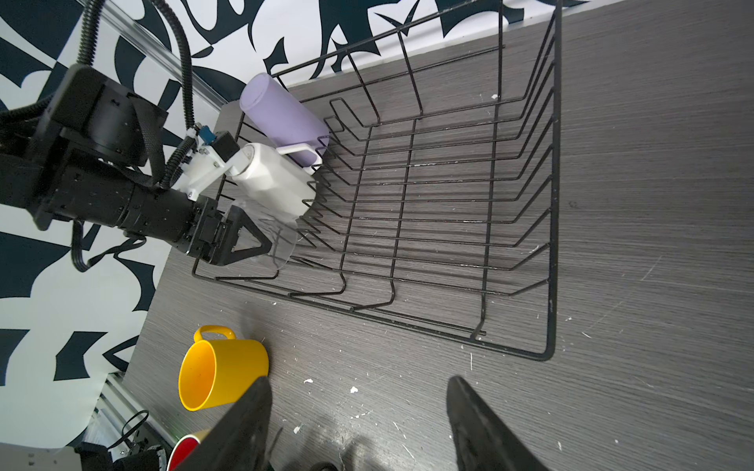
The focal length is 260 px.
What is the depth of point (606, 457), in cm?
22.6
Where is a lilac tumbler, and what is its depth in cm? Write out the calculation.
Location: (289, 125)
Edges: (267, 137), (298, 101)
Apparent size = √((298 - 267)² + (137 - 101)²) = 48 px
Actual size ≈ 6.7 cm
Depth = focal length × actual size / apparent size = 260 × 6.7 / 48 = 36.3 cm
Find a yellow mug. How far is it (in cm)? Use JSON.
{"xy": [224, 365], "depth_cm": 34.2}
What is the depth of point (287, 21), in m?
0.508
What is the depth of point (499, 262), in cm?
30.6
